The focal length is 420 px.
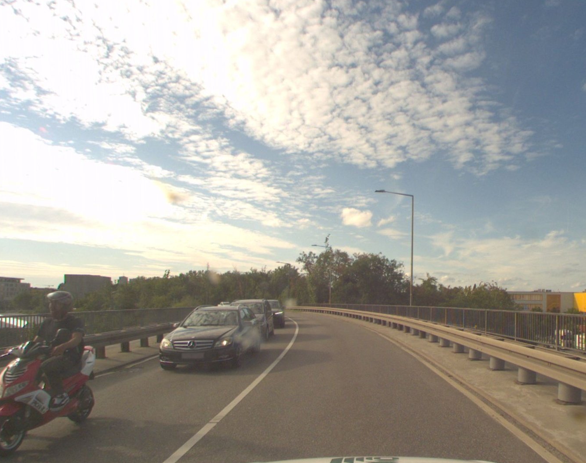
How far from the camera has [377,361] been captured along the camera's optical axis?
32.2 ft

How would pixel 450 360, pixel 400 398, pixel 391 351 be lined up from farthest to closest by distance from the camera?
pixel 391 351 > pixel 450 360 > pixel 400 398

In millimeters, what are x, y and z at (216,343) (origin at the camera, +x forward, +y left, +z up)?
(9595, 1679, -2480)

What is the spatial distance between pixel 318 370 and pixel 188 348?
2.89 meters

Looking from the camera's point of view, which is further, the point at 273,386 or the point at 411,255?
the point at 411,255

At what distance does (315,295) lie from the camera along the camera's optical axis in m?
64.4

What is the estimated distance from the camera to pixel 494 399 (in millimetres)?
5425

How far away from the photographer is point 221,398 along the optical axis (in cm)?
662

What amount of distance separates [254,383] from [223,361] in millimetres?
2017

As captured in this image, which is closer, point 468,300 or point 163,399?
point 163,399

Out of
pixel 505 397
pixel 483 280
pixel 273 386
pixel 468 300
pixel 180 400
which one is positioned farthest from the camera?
pixel 483 280

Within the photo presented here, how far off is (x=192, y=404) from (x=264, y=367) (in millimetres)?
3414

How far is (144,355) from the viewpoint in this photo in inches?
486

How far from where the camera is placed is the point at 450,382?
6857 mm

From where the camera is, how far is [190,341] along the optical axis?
9560 mm

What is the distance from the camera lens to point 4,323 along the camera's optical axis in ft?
40.4

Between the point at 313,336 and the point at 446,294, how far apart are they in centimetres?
5084

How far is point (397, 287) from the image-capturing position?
2179 inches

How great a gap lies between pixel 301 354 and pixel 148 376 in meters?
4.16

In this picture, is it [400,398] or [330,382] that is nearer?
[400,398]

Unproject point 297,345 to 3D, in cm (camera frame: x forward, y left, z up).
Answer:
(1392, -17, -375)

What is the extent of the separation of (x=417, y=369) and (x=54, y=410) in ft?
20.5

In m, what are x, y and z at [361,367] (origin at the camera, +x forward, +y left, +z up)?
(8.85, -1.50, -2.92)
